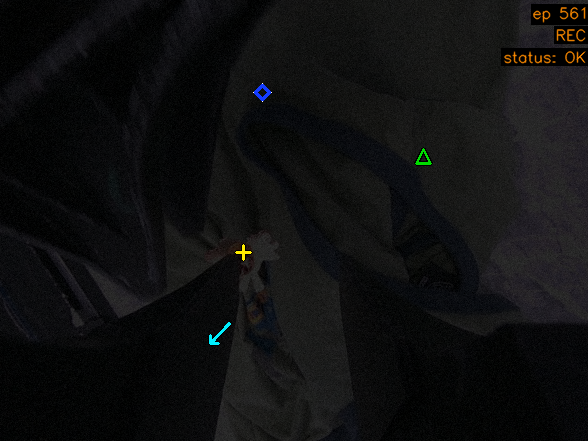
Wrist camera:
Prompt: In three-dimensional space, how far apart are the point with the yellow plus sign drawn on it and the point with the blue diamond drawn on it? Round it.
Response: 0.13 m

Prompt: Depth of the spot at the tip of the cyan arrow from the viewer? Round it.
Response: 0.10 m

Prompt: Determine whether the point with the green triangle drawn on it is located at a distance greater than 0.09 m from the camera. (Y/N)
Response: Y

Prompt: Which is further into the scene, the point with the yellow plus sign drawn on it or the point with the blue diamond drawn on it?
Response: the point with the blue diamond drawn on it

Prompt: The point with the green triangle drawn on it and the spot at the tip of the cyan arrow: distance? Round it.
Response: 0.17 m

